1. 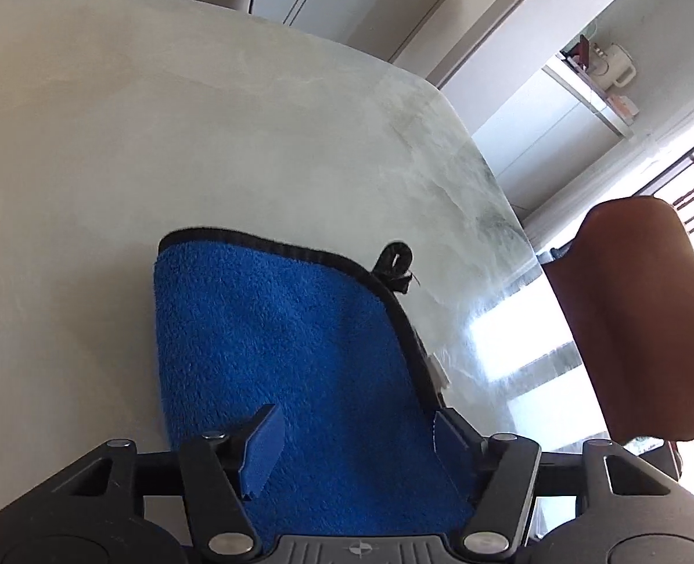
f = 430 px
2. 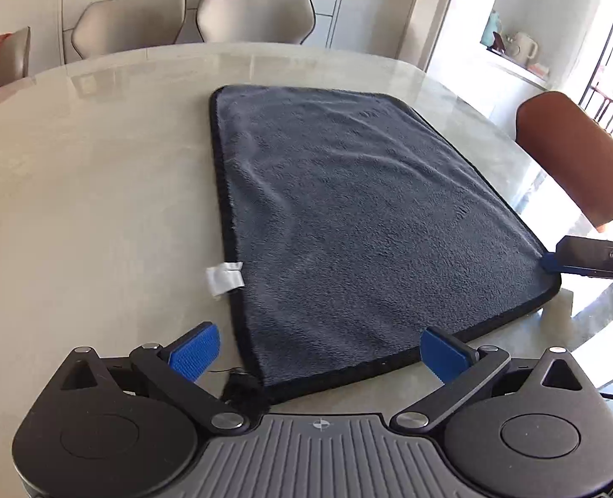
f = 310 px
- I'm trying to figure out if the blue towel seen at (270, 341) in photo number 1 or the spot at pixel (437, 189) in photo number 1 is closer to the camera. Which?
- Going with the blue towel seen at (270, 341) in photo number 1.
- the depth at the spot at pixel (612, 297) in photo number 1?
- Maybe 69.7 cm.
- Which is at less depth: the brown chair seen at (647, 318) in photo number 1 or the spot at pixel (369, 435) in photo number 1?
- The spot at pixel (369, 435) in photo number 1.
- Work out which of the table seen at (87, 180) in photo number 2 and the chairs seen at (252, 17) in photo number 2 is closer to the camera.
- It looks like the table is nearer.
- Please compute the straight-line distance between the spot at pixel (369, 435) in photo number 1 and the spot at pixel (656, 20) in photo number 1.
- Roughly 248.0 cm in a straight line.
